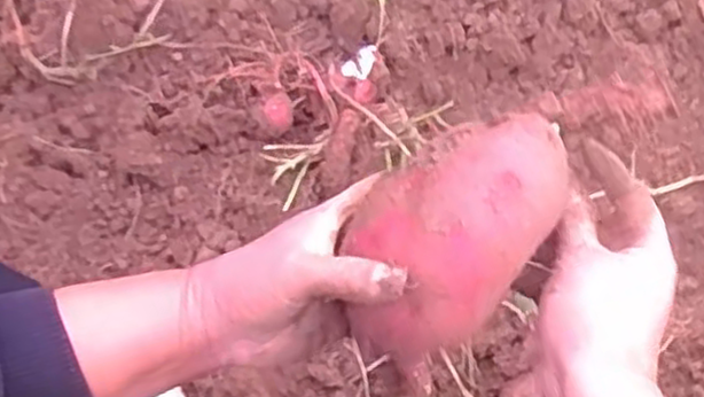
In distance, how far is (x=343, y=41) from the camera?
1030 mm

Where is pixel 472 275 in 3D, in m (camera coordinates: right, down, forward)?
(0.053, 0.034, 0.370)

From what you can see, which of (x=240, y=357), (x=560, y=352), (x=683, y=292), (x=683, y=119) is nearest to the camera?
(x=560, y=352)

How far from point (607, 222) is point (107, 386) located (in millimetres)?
259

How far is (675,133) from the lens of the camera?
3.303 feet

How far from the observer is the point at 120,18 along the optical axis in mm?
1068

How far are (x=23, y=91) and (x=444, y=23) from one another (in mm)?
517

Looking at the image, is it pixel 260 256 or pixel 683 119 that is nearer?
pixel 260 256

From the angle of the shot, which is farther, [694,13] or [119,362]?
[694,13]

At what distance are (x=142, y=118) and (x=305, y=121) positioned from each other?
0.178m

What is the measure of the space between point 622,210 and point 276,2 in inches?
28.68

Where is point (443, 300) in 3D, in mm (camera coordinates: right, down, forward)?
(40, 45, 371)

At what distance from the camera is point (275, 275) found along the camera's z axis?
386 mm

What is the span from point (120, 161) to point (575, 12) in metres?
0.575

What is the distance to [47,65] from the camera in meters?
1.065

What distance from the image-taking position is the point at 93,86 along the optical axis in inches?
41.16

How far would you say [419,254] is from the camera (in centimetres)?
36.4

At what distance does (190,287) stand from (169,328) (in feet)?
0.070

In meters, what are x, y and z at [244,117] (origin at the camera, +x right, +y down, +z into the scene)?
(-0.117, -0.089, 0.963)

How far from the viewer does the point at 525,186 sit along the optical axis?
36.8cm

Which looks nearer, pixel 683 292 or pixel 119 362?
pixel 119 362

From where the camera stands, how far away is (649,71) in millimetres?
1048

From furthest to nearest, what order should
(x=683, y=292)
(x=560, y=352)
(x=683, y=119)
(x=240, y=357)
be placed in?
(x=683, y=119)
(x=683, y=292)
(x=240, y=357)
(x=560, y=352)
